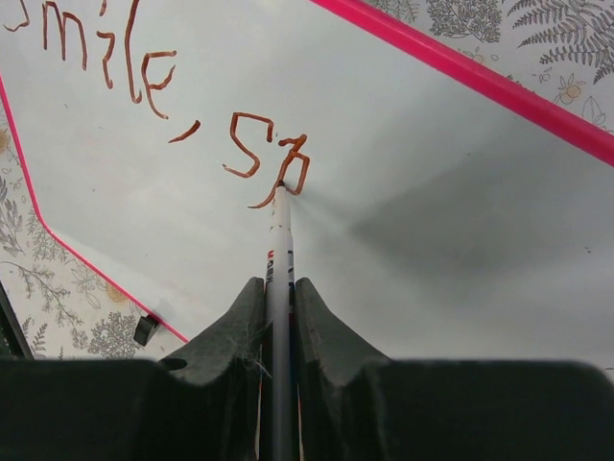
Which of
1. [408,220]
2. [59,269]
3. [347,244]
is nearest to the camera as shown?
[408,220]

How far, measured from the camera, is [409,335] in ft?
0.668

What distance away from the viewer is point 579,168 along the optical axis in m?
0.125

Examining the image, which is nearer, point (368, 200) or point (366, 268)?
point (368, 200)

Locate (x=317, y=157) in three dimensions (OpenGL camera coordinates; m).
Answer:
(0.004, 0.029, -0.169)

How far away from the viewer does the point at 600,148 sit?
12.0cm

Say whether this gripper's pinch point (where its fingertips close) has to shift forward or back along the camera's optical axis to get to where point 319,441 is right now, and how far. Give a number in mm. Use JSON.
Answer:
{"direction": "back", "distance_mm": 90}

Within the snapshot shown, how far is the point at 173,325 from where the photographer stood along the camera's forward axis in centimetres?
34.4

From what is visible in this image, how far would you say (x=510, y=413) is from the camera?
0.032 meters

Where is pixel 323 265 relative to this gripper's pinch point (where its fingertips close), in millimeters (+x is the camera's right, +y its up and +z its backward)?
(18, 3, -56)

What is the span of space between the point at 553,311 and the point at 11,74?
315 mm

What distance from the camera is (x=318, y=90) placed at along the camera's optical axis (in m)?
0.152

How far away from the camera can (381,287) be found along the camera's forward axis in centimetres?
19.5

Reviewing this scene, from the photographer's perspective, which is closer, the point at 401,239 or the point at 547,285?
the point at 547,285

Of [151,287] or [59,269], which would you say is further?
[59,269]

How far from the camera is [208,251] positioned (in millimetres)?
250

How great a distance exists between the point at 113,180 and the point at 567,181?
240mm

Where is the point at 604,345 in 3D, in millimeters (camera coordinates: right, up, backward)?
(106, -41, -153)

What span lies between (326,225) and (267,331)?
0.082m

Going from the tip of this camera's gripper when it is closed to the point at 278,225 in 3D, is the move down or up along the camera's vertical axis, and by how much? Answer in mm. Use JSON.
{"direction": "up", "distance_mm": 22}

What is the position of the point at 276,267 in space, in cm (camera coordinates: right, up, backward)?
(-1.1, -1.3, -14.3)

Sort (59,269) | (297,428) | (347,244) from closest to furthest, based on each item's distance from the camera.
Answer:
(297,428) → (347,244) → (59,269)

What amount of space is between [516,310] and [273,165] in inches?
4.48

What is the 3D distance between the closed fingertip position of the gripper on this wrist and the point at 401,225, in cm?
5.6

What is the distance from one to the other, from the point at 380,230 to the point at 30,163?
11.02 inches

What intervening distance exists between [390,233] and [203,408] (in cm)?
13.6

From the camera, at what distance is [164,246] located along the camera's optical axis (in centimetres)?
27.3
